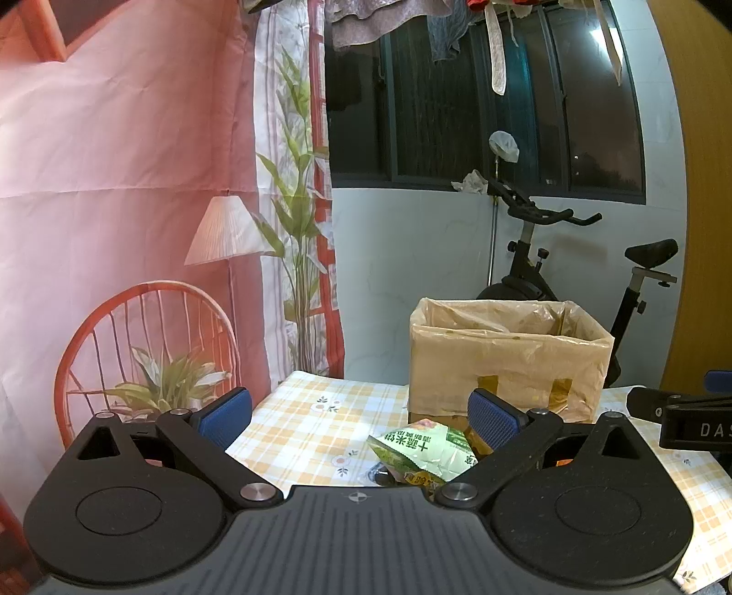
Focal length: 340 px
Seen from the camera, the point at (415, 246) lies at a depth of 159 cm.
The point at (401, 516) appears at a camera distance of 5 cm.
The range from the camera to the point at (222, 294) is 60 cm.
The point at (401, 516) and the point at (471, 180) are 195 cm apart.
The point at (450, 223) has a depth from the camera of 168 cm.
